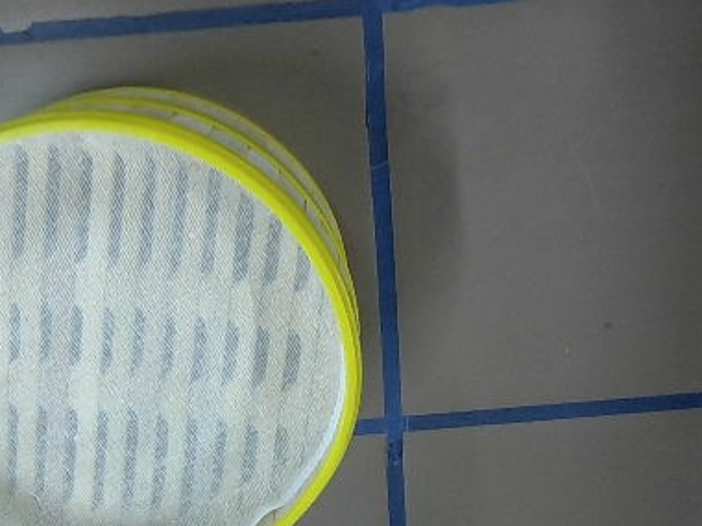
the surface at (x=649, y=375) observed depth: 20.0 inches
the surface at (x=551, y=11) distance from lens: 17.5 inches
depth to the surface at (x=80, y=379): 15.4 inches
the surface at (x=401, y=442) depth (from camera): 20.1 inches
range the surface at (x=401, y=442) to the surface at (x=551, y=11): 10.0 inches
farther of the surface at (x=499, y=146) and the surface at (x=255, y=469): the surface at (x=499, y=146)
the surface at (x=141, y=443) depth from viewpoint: 15.8 inches
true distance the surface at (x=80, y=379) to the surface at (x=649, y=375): 12.6 inches
